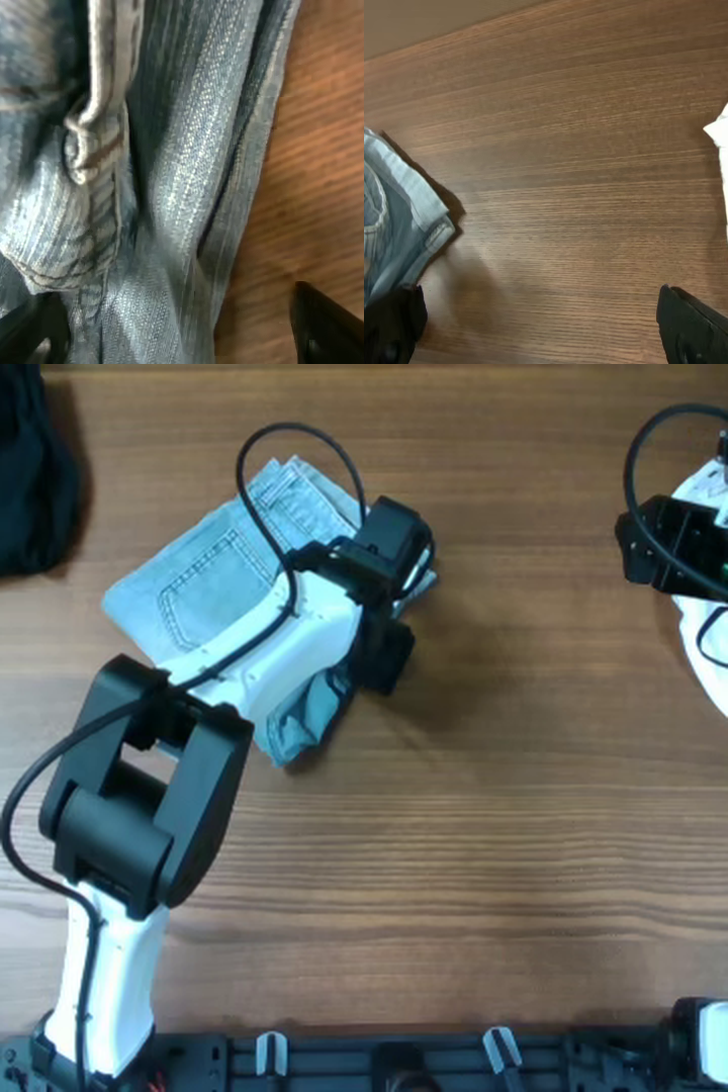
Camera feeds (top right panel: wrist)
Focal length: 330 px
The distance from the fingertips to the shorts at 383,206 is 0.30 metres.
